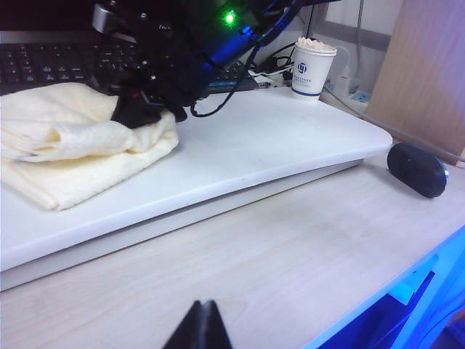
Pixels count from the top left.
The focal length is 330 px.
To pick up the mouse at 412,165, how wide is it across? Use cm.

5.5

